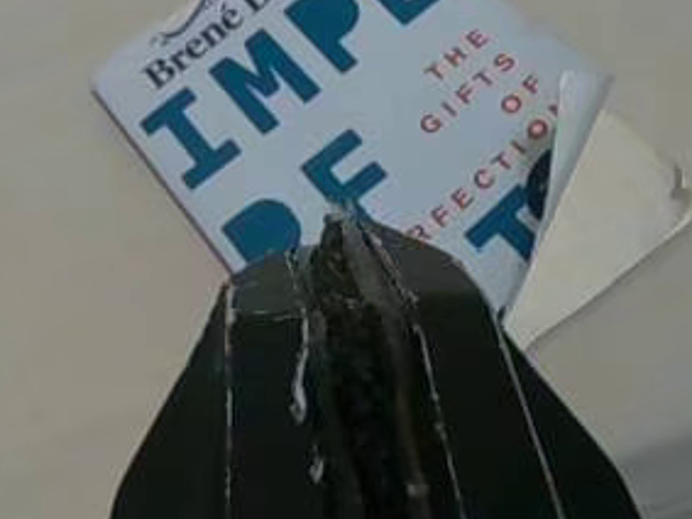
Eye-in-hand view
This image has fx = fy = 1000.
### Say how far the spot at x=495, y=86 is from the spot at x=353, y=177. (in inches)
Roughly 2.4 inches.

### I want to know how far the spot at x=495, y=86 is from the camera. (in inches)
Roughly 14.3 inches.

### For this image, determine the depth of the spot at x=45, y=64. (in inches)
Roughly 16.2 inches.

### At what distance from the camera does the spot at x=25, y=466 appear (inches)?
Roughly 13.6 inches.

### Estimate the camera's range to the spot at x=375, y=184. (in inches)
Roughly 14.2 inches.

### What distance is the spot at x=294, y=77 from the camera at (inches)?
Roughly 15.1 inches.

### Distance, the spot at x=45, y=64 to the spot at x=25, y=466 (inches)?
Roughly 6.8 inches.

### How far is the spot at x=358, y=89 from where the picture was taken (inches)?
Roughly 14.8 inches.

